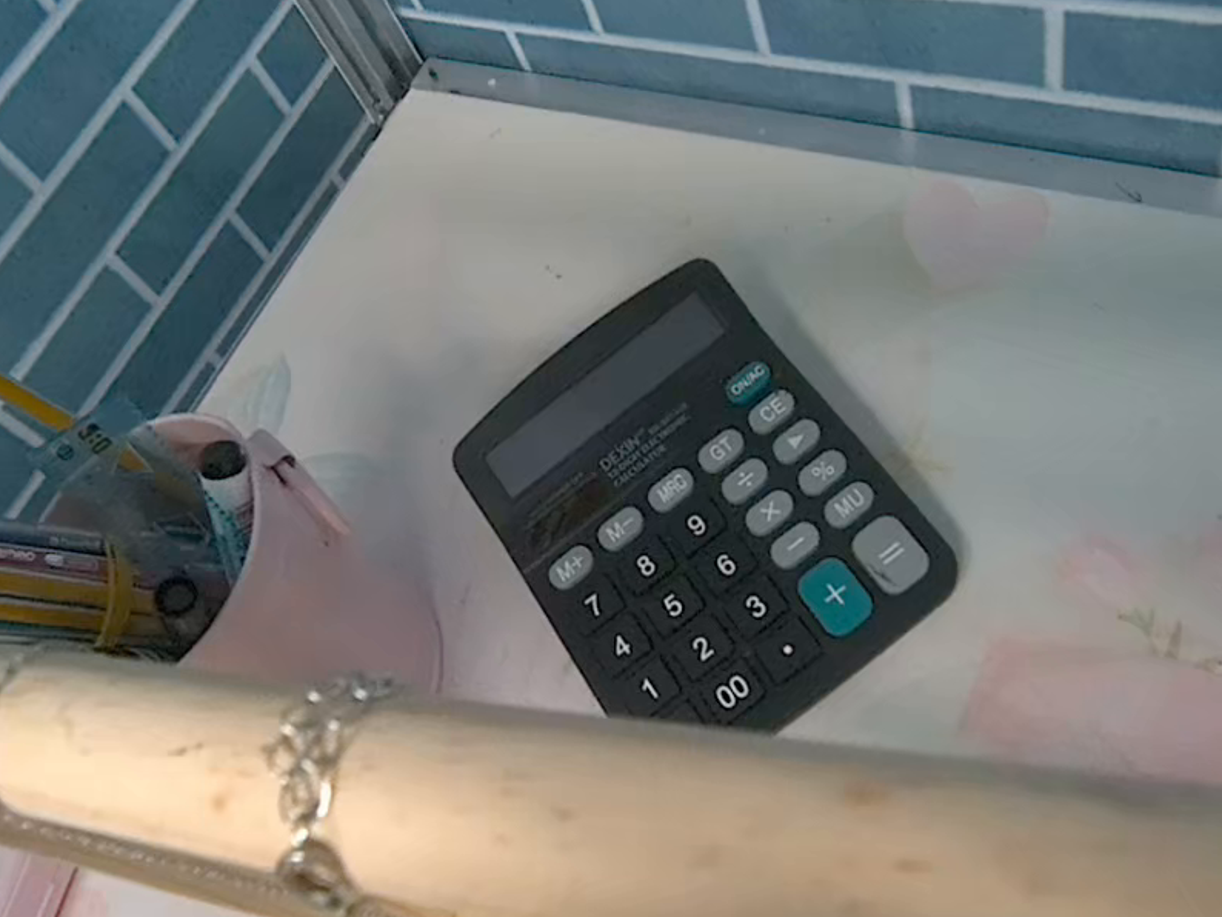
The black calculator measures 4.6 inches across.
The distance between the lens and the black calculator is 13.7 inches.
